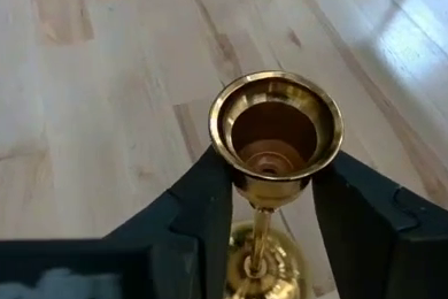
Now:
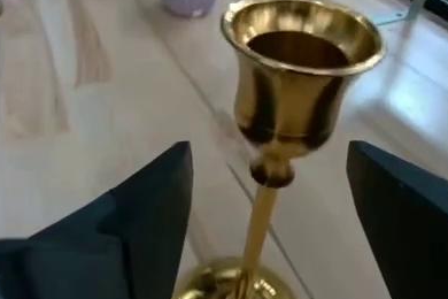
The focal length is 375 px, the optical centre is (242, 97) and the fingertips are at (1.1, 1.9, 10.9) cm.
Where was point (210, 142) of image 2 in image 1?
[210, 62]
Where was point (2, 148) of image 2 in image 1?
[39, 51]
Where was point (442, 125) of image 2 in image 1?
[415, 70]
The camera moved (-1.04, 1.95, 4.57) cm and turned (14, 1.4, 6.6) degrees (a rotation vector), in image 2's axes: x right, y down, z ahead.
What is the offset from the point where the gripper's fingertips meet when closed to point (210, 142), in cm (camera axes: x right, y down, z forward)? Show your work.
Match in image 1: (210, 62)
Lens distortion: small
With the camera's turn undone = (210, 62) rotated by (-14, -1.4, -6.6) degrees = (202, 159)
Disparity in y = 159 - 142 = 17 px
Pixels from centre = 159 - 97 = 62 px
Depth = (focal length * move down - pixels from centre * move ahead) / disparity = (375 * 1.95 - 62 * 4.57) / 17 = (731.25 - 283.34) / 17 = 447.91 / 17 = 26.3 cm
Right of the camera = (x - centre x) * depth / focal length = (210 - 242) * 26.3 / 375 = -2.2 cm
Down from the camera = (y - centre y) * depth / focal length = (142 - 97) * 26.3 / 375 = 3.2 cm
Offset = (right, down, depth) - fingertips = (-2.2, 3.2, 26.3) - (1.1, 1.9, 10.9) = (-3.3, 1.3, 15.4) cm
Between the fingers? no
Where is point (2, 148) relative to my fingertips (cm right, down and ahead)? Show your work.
Match in image 1: (39, 51)
Lens distortion: small
With the camera's turn undone = (39, 51) rotated by (-14, -1.4, -6.6) degrees = (27, 168)
Disparity in x = 27 - 2 = 25 px
Pixels from centre = 27 - 242 = -215 px
Depth = (focal length * move right - pixels from centre * move ahead) / disparity = (375 * (-1.04) - (-215) * 4.57) / 25 = (-390 - (-982.55)) / 25 = 592.55 / 25 = 23.7 cm
Right of the camera ~ -15.3 cm
Down from the camera ~ 3.3 cm
Offset = (right, down, depth) - fingertips = (-15.3, 3.3, 23.7) - (1.1, 1.9, 10.9) = (-16.4, 1.4, 12.8) cm
Between the fingers? no
